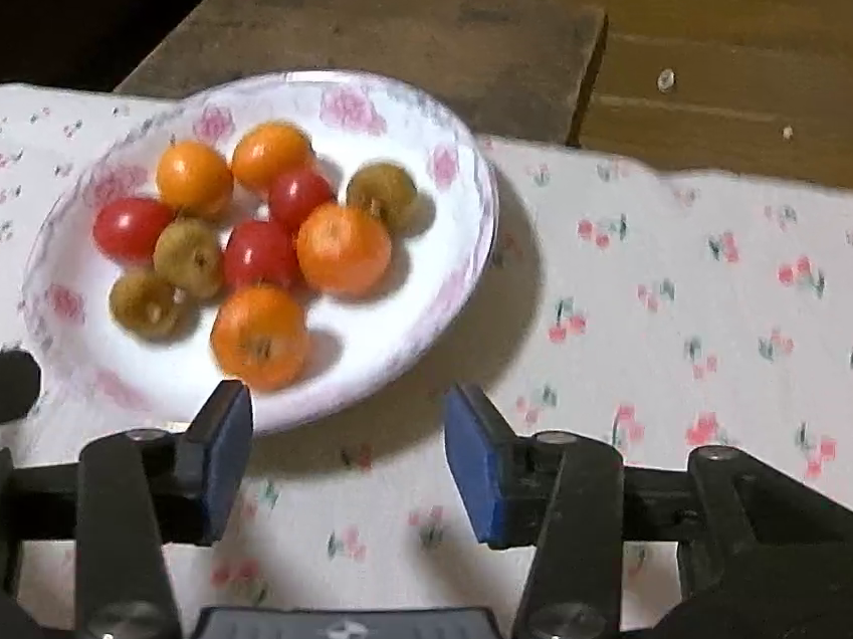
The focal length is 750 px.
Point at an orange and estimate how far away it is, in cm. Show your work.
Pixel: (261, 339)
Edge pixels: (250, 286), (270, 391)
Size in pixels = √((270 - 250)² + (391 - 286)²) = 107 px
Physical size ≈ 3.6 cm
Depth = focal length × physical size / size in pixels = 750 × 3.6 / 107 = 25.2 cm
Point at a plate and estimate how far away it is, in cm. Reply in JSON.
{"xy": [470, 173], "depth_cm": 27.8}
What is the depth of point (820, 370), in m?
0.22
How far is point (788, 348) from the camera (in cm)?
22.8
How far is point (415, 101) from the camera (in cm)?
31.3
